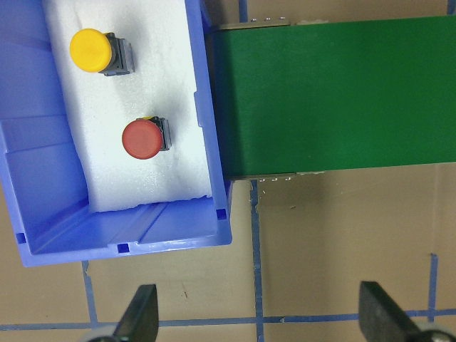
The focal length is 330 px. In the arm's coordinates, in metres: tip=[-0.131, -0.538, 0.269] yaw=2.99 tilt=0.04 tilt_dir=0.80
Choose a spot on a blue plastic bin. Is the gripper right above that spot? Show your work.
Blue plastic bin: at (55, 228)
Going straight down, the gripper lands at: (246, 185)
Offset right in the image ≈ -0.202 m
Offset up in the image ≈ -0.025 m
Image right, in the arm's axes = (cos(yaw), sin(yaw)) = (cos(2.99), sin(2.99)) = (-0.989, 0.151)
Image up, in the arm's axes = (-sin(yaw), cos(yaw)) = (-0.151, -0.989)
Move = offset right * image right + offset up * image up = -0.202 * (-0.989, 0.151) + (-0.025) * (-0.151, -0.989) = (0.204, -0.006) m
New position = tip + move = (-0.131, -0.538) + (0.204, -0.006) = (0.073, -0.544) m
Distance to move = sqrt(0.204^2 + (-0.006)^2) = 0.204 m
Lined up (within 0.02 m)? 0.204 >= 0.02, so no
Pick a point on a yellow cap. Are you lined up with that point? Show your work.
Yellow cap: at (90, 51)
Going straight down, the gripper lands at: (246, 185)
Offset right in the image ≈ -0.140 m
Offset up in the image ≈ 0.148 m
Image right, in the arm's axes = (cos(yaw), sin(yaw)) = (cos(2.99), sin(2.99)) = (-0.989, 0.151)
Image up, in the arm's axes = (-sin(yaw), cos(yaw)) = (-0.151, -0.989)
Move = offset right * image right + offset up * image up = -0.140 * (-0.989, 0.151) + 0.148 * (-0.151, -0.989) = (0.116, -0.168) m
New position = tip + move = (-0.131, -0.538) + (0.116, -0.168) = (-0.015, -0.706) m
Distance to move = sqrt(0.116^2 + (-0.168)^2) = 0.204 m
Lined up (within 0.02 m)? 0.204 >= 0.02, so no
